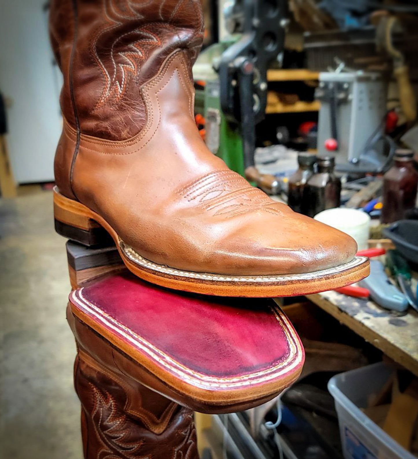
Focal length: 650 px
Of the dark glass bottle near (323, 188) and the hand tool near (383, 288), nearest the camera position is the hand tool.
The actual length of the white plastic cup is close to 8.6cm.
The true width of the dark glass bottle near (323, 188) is 6.6cm.
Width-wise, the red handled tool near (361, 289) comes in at 6.0cm.
